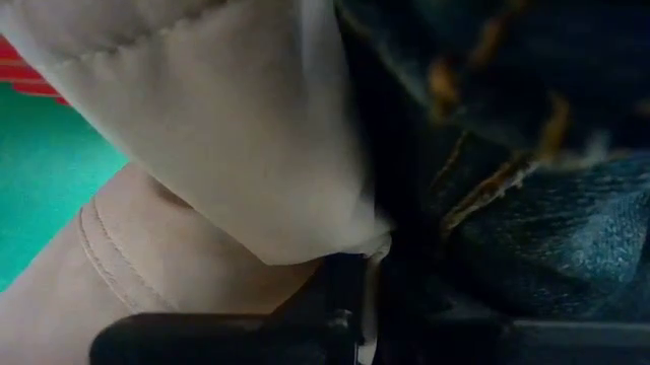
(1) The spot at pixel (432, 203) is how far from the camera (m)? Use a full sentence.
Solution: The scene depth at the spot at pixel (432, 203) is 0.07 m.
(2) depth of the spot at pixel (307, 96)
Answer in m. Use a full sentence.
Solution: In this image, the depth of the spot at pixel (307, 96) is roughly 0.07 m.
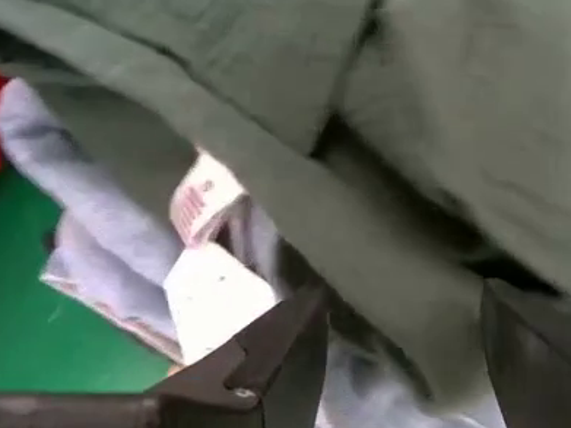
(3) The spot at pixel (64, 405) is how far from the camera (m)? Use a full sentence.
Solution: The scene depth at the spot at pixel (64, 405) is 0.04 m.
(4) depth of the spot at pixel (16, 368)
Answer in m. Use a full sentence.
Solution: In this image, the depth of the spot at pixel (16, 368) is roughly 0.26 m.
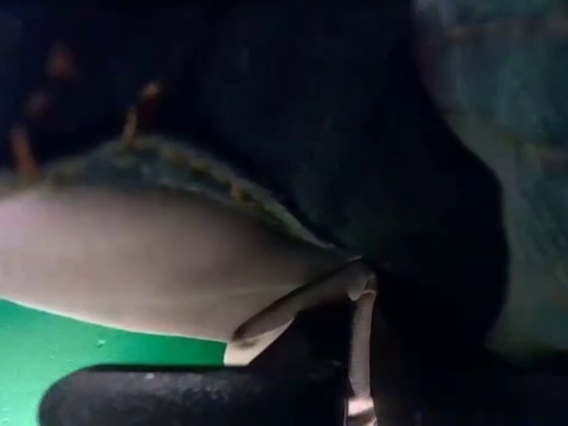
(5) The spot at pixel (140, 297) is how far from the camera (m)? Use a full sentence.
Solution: The scene depth at the spot at pixel (140, 297) is 0.09 m.
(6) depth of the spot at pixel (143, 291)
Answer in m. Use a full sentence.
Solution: In this image, the depth of the spot at pixel (143, 291) is roughly 0.09 m.
